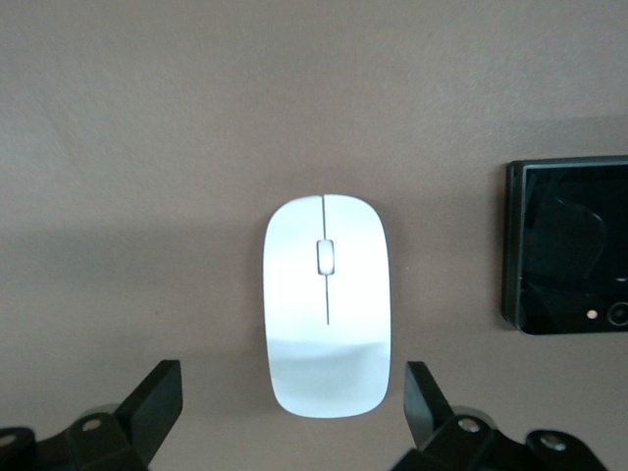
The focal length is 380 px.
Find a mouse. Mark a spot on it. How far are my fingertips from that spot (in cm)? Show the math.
Where the fingertips would meet: pixel (293, 383), depth ≈ 16.4 cm
Mouse: pixel (326, 249), depth ≈ 16.4 cm
Forward = object depth - fingertip depth = 16.4 - 16.4 = 0.0 cm
Right of the fingertips ≈ 1.4 cm
Down from the fingertips ≈ -5.8 cm
Straight-line distance = √(forward² + right² + down²) = √(0.0² + 1.4² + (-5.8)²) = 6.0 cm
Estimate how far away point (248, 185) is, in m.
0.184
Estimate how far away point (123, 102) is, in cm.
17.9
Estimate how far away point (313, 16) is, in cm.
17.2
